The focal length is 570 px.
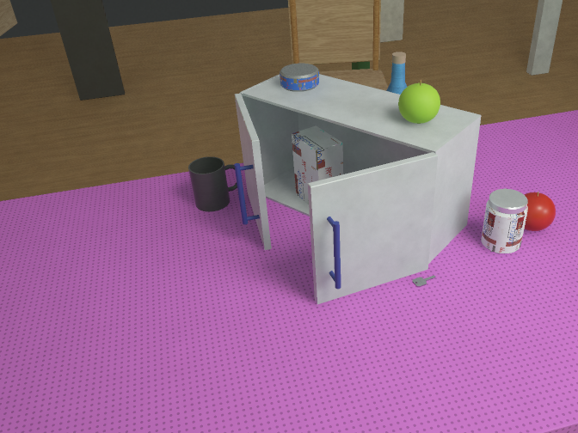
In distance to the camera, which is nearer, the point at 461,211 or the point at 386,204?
the point at 386,204

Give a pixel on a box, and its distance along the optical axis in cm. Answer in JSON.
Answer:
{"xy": [315, 158], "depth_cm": 120.9}

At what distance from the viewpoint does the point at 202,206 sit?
1.329 metres

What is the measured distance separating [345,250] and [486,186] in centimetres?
51.6

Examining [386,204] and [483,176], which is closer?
[386,204]

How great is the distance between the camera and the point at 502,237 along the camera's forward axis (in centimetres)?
110.1

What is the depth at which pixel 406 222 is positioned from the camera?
1.017 metres

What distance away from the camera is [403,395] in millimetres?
871

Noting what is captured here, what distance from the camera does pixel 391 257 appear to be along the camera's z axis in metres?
1.051

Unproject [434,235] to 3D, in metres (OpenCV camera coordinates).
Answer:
(0.283, 0.038, 1.097)

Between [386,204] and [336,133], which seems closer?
[386,204]

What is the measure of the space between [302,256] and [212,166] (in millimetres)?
338

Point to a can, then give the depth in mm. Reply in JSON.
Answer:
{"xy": [299, 77], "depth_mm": 1207}

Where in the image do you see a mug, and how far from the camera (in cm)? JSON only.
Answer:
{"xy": [210, 184], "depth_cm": 129.1}

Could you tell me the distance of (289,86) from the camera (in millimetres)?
1224

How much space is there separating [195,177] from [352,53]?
166.1 cm

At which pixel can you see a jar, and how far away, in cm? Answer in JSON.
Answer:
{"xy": [504, 221], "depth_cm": 108.0}

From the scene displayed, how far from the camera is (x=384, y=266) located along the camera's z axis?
41.65 inches

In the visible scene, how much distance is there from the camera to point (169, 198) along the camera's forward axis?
1391 mm

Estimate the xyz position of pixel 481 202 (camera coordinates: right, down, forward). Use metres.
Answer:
(0.438, -0.032, 1.286)

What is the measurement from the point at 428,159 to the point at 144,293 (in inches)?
23.14
